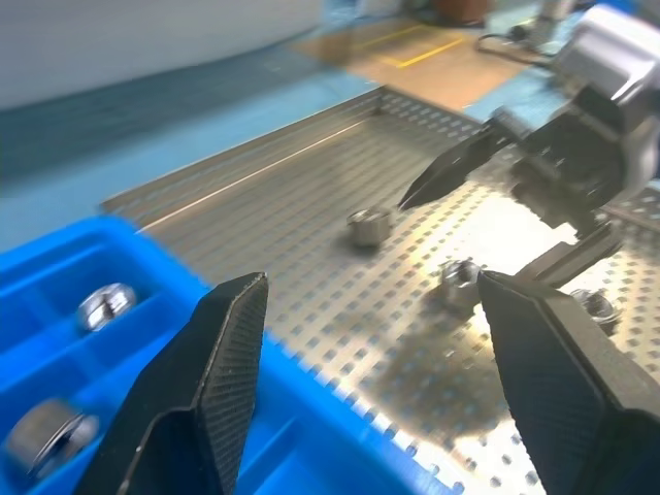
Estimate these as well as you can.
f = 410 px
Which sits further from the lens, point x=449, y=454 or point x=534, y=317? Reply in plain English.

Given point x=534, y=317 and point x=449, y=454, the farther one from the lens is point x=449, y=454.

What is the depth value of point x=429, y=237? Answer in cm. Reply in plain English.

Point x=429, y=237 has a depth from the camera of 37.0 cm.

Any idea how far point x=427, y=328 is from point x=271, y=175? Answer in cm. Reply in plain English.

Between point x=427, y=328 and point x=271, y=175, the distance is 22.9 cm.

